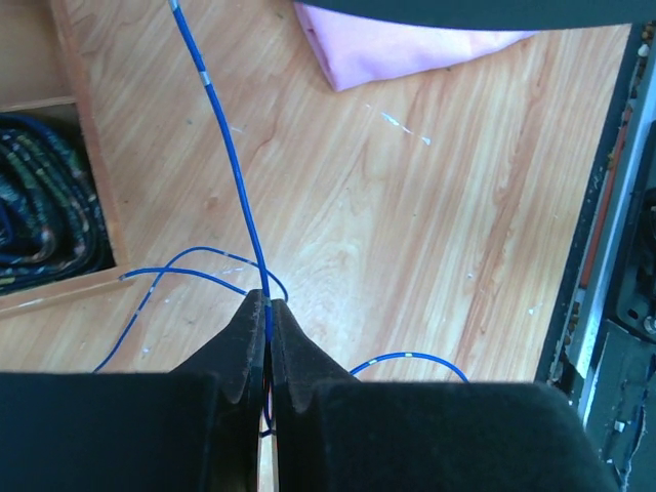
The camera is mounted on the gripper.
**Question:** Relative to the gripper, is the pink cloth at (369,50) positioned on the left or the right in this image?
**Answer:** right

**Question:** Would the fingertips end up short of the pink cloth at (369,50) if the gripper moved forward exactly 27 centimetres? Answer yes or no.
**Answer:** no

